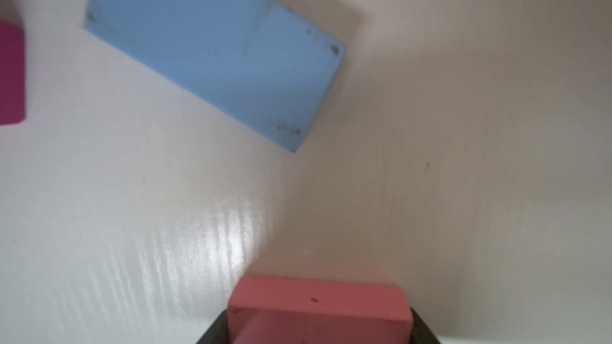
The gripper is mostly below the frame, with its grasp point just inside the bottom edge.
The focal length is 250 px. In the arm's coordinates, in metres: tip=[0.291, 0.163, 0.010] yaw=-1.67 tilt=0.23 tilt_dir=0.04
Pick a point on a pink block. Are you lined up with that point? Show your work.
Pink block: at (317, 296)
Going straight down, the gripper lands at: (314, 328)
Offset right in the picture ≈ 0.001 m
Offset up in the picture ≈ 0.019 m
Picture right, in the arm's axes = (cos(yaw), sin(yaw)) = (cos(-1.67), sin(-1.67)) = (-0.099, -0.995)
Picture up, in the arm's axes = (-sin(yaw), cos(yaw)) = (0.995, -0.099)
Move = offset right × picture right + offset up × picture up = 0.001 × (-0.099, -0.995) + 0.019 × (0.995, -0.099) = (0.019, -0.003) m
Goal = tip + move = (0.291, 0.163) + (0.019, -0.003) = (0.310, 0.160) m
Distance to move = √(0.019² + (-0.003)²) = 0.019 m
Lined up (within 0.02 m)? 0.019 < 0.02, so yes
